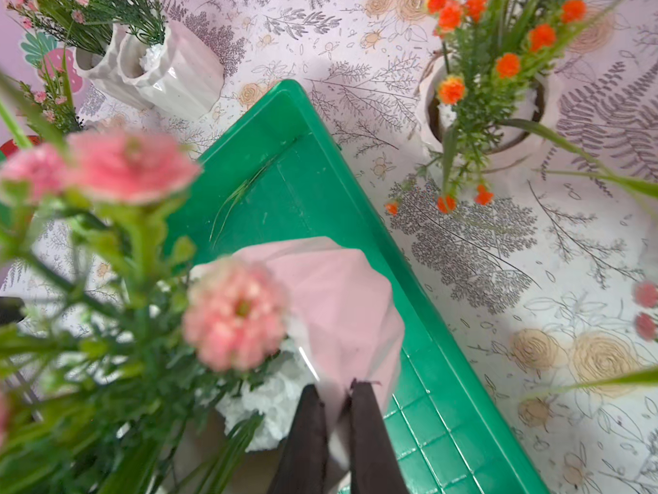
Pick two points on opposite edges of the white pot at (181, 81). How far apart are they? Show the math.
Physical span ≈ 8.8 cm
Edges: (146, 99), (198, 38)
Apparent span = sqrt((198 - 146)^2 + (99 - 38)^2) = 80 px
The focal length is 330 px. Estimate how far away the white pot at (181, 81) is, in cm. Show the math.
Depth = focal length * physical span / apparent span = 330 * 8.8 / 80 = 36.3 cm
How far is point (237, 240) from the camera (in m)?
0.36
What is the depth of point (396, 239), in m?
0.29
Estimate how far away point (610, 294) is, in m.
0.23
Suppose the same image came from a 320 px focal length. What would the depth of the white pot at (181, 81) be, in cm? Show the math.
Depth = focal length * physical span / apparent span = 320 * 8.8 / 80 = 35.2 cm
